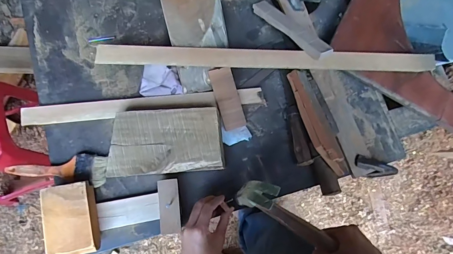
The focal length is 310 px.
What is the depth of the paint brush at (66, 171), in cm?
54.5
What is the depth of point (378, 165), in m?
0.572
